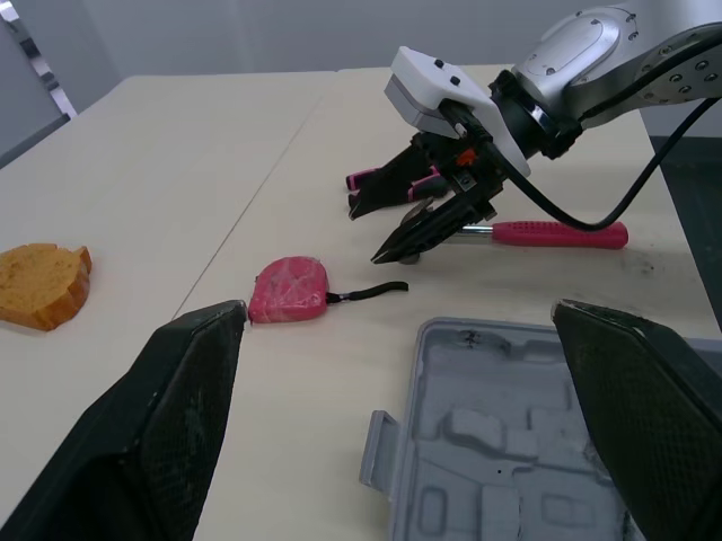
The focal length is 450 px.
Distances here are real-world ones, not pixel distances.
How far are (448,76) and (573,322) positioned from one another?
7.41 inches

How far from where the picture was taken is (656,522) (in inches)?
2.68

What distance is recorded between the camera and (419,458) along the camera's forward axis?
24.3 centimetres

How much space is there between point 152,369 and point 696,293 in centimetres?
35.3

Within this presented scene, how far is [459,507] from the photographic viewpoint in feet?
0.736

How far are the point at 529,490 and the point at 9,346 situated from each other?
0.404 metres

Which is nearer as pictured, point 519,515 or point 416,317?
point 519,515

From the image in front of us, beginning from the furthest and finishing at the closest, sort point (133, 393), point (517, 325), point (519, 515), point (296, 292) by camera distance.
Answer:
1. point (296, 292)
2. point (517, 325)
3. point (519, 515)
4. point (133, 393)

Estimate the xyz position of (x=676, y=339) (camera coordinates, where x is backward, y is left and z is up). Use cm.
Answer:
(-7.1, -5.0, -1.1)

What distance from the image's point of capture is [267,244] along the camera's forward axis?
15.96 inches

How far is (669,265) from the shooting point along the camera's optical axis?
0.324 m

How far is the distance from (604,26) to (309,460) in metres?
0.301

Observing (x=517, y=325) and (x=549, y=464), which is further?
(x=517, y=325)

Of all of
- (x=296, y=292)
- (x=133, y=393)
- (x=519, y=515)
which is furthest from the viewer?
(x=296, y=292)

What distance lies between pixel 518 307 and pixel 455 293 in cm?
4.6

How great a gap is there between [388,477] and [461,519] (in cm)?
4.1

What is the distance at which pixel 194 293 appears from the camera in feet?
1.226

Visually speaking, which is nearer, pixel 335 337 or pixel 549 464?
pixel 549 464

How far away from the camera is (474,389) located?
10.66 inches

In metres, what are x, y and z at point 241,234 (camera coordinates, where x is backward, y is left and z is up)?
(-0.421, 0.116, 0.037)

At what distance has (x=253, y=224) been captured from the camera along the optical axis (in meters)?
0.429

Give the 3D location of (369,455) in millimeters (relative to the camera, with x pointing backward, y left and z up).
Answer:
(-222, -3, -92)

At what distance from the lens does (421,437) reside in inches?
9.89
